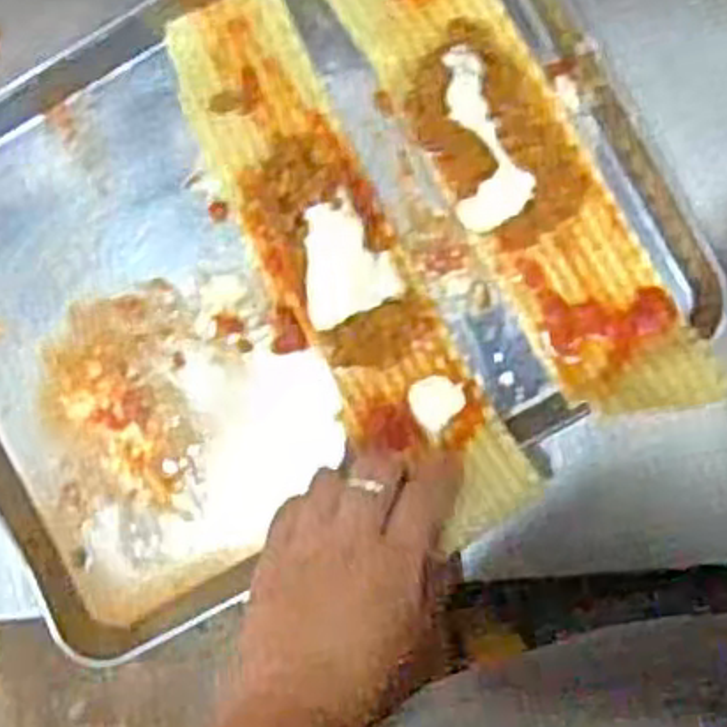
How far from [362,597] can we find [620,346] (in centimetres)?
19.5

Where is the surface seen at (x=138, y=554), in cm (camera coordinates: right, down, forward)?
(-12.6, 10.7, 63.9)

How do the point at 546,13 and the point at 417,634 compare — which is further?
the point at 546,13

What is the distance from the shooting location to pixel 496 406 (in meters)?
0.615

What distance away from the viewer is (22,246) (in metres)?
0.647

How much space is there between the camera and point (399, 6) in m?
0.609

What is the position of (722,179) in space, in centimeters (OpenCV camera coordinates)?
(18.6, -9.6, 59.8)

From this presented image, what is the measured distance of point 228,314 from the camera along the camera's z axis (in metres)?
0.630

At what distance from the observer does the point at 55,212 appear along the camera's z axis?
2.127 ft

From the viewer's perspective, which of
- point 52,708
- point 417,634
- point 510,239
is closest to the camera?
point 417,634

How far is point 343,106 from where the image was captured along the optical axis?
0.615 m

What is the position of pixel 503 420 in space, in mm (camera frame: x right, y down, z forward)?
(75, 30, 612)

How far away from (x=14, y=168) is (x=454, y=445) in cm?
29.3

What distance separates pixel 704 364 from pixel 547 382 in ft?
0.264

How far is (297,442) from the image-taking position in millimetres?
651

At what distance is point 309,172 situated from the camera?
0.598 meters

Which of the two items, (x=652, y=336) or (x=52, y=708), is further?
(x=52, y=708)

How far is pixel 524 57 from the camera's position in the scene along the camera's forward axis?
1.979 ft

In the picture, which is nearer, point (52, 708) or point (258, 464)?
point (258, 464)

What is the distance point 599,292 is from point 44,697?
1042 mm

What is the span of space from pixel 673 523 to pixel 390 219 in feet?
0.725

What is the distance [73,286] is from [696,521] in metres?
0.367

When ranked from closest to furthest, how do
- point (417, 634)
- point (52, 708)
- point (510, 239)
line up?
point (417, 634) → point (510, 239) → point (52, 708)
